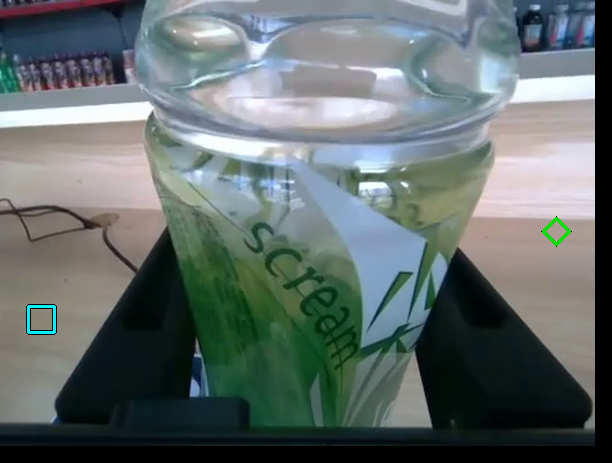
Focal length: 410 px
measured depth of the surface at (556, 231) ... 44.5 cm
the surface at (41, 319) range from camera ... 38.4 cm
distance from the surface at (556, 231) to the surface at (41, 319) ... 53.9 cm
